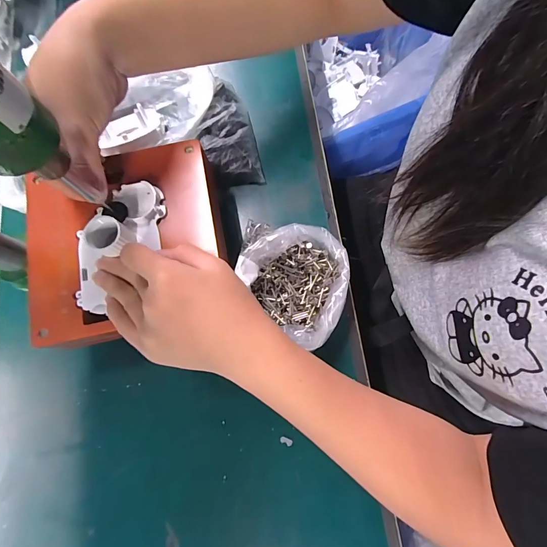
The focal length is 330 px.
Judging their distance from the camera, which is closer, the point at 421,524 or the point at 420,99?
the point at 421,524

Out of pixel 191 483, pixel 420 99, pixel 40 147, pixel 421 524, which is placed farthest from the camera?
pixel 420 99

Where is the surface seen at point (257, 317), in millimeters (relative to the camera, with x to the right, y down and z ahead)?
(-10, 29, 226)

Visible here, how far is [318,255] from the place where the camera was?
313 millimetres

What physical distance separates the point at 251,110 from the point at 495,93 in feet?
0.847

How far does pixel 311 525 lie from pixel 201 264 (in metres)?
0.239

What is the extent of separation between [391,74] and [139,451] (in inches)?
24.51

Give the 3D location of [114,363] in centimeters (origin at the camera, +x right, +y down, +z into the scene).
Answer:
(-14.9, 8.5, 32.8)

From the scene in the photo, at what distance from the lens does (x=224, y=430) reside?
0.307 m

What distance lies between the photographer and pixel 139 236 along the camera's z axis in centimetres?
27.6

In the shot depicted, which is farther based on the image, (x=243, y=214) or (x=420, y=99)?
(x=420, y=99)

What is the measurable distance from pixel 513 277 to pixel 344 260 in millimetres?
131

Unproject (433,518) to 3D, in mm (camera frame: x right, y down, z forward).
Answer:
(108, 164, 217)

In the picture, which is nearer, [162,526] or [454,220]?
[454,220]

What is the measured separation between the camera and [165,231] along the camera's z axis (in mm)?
282

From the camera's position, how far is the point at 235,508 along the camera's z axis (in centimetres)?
29.3

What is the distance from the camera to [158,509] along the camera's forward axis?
0.968 ft

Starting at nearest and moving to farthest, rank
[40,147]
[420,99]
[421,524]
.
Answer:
[40,147]
[421,524]
[420,99]

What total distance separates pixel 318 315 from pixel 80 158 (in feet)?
0.703

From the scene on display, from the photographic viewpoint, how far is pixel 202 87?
13.81 inches

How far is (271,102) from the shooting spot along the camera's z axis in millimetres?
378

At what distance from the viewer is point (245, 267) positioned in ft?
0.956

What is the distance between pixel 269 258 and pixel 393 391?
276mm
